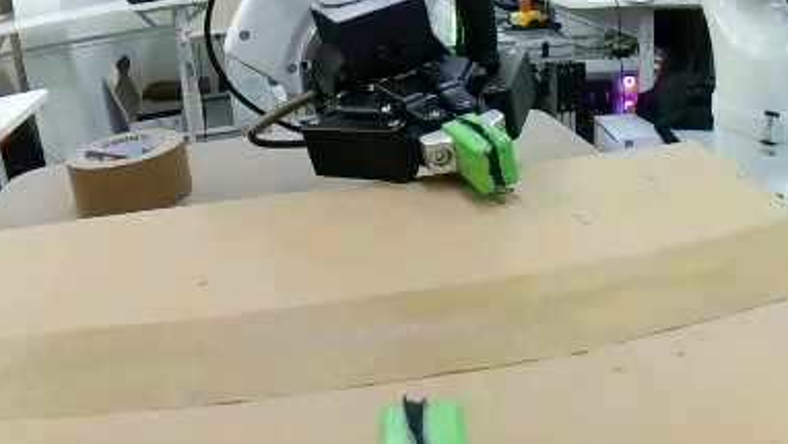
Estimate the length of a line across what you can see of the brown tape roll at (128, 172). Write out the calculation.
True size ≈ 10.4 cm
Edge pixels: (70, 181), (189, 164)
Size in the image = √((189 - 70)² + (181 - 164)²) = 120 px
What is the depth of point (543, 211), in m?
0.290
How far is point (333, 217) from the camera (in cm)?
30.1
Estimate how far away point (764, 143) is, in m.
0.643
